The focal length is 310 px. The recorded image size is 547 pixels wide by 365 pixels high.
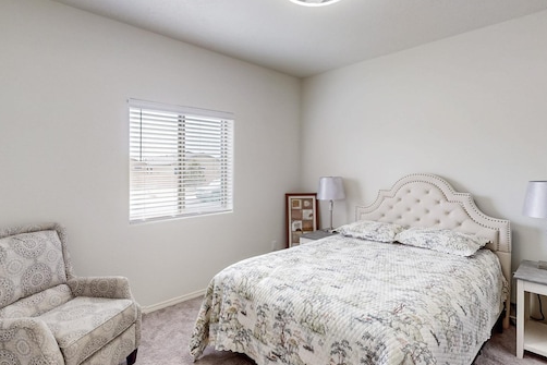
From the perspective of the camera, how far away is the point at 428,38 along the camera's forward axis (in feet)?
10.5

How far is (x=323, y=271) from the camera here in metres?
2.27

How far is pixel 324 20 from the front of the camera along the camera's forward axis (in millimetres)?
2730

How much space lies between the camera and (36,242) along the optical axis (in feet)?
6.94

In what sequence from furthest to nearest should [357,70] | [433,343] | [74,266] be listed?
[357,70] > [74,266] > [433,343]

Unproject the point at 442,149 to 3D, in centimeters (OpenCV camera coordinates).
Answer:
(175, -35, 332)

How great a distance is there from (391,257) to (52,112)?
2.98m

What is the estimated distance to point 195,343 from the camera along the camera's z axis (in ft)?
7.34

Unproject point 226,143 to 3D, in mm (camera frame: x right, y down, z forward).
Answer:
(-577, -476, 3702)

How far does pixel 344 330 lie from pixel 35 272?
2.01 meters

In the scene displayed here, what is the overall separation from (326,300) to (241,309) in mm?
619

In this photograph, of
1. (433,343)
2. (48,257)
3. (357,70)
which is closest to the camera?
(433,343)

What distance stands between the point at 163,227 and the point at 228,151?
116cm

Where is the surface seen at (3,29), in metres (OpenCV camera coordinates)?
(-1.97, -1.11, 2.13)

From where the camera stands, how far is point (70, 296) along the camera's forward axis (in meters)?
2.20

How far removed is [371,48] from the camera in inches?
135

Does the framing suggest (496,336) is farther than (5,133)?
Yes

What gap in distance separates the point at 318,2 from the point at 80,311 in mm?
2572

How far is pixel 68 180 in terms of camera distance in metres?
2.47

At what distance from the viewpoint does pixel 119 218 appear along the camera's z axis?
279cm

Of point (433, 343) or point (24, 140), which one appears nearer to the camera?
point (433, 343)

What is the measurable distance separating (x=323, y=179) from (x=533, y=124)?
2.03 meters

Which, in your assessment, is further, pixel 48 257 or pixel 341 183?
pixel 341 183
